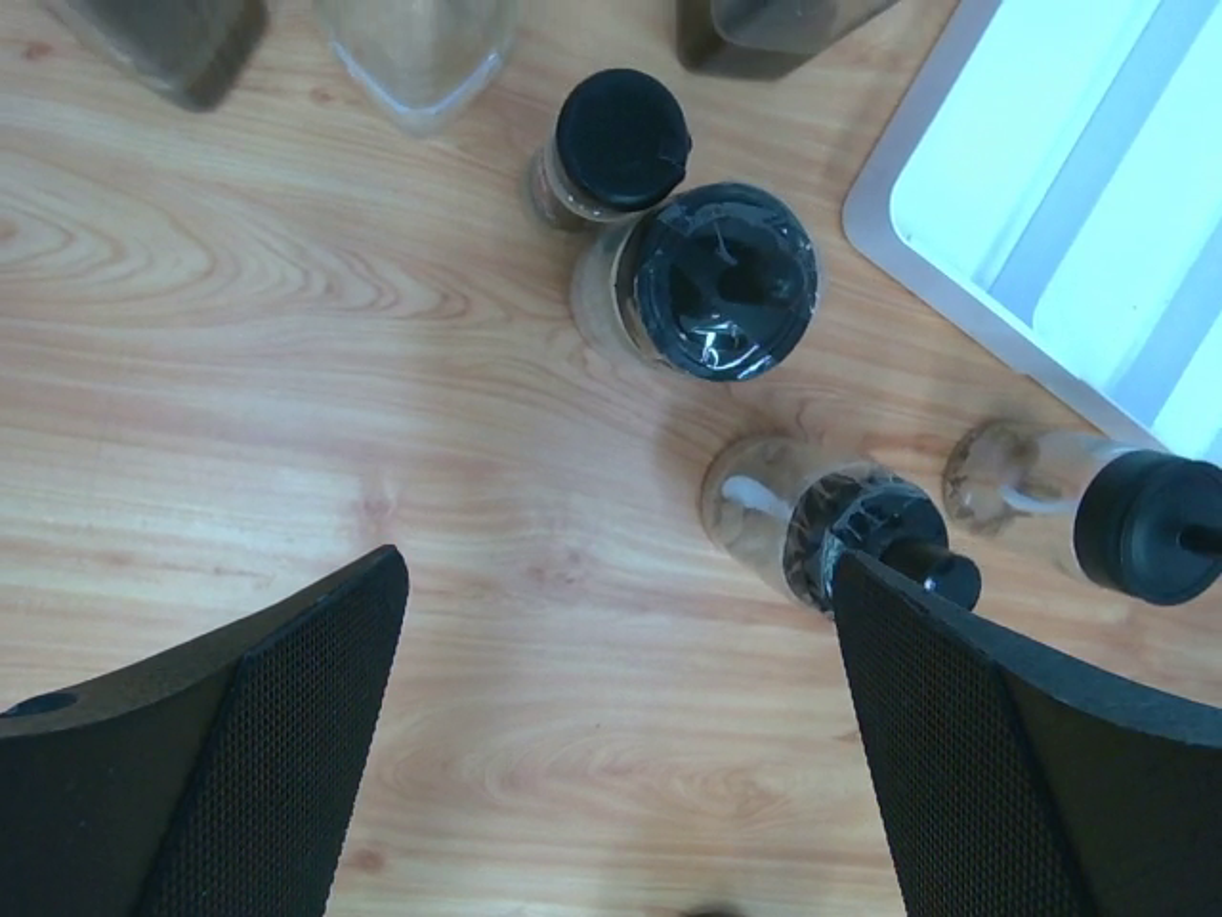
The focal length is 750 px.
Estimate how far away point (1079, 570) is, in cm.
32.0
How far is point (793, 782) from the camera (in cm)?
40.7
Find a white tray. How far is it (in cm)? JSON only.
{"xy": [1037, 191], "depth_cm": 37.2}
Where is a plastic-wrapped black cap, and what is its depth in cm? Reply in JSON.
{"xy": [621, 128], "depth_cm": 22.2}
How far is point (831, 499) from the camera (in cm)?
26.6
